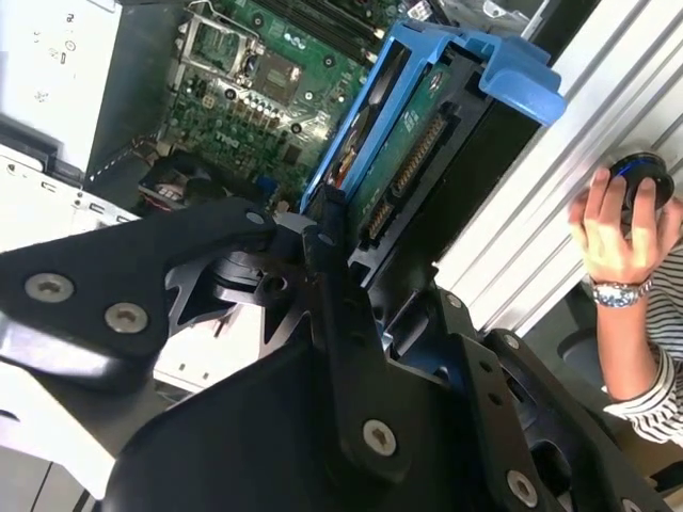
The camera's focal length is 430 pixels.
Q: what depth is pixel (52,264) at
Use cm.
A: roughly 6.9 cm
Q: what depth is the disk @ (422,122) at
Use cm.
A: roughly 12.0 cm
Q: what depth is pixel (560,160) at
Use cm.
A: roughly 47.2 cm
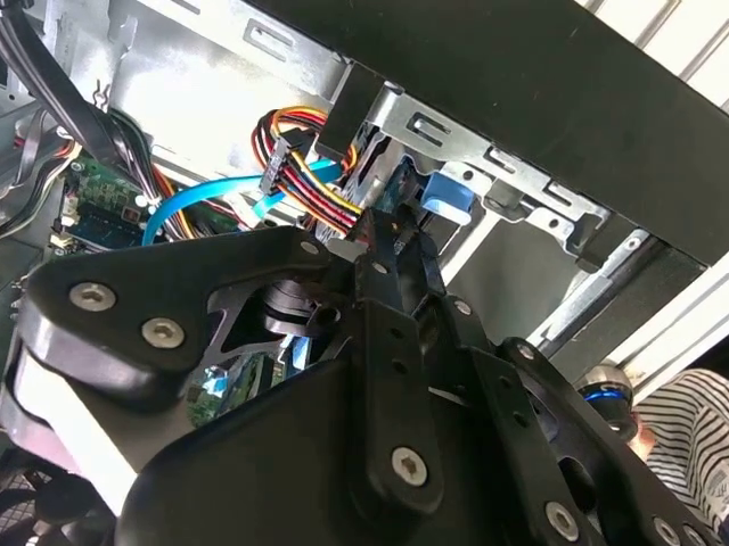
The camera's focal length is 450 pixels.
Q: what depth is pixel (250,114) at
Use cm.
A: roughly 28.6 cm
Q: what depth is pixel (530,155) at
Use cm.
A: roughly 12.3 cm
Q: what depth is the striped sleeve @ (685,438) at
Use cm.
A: roughly 70.3 cm
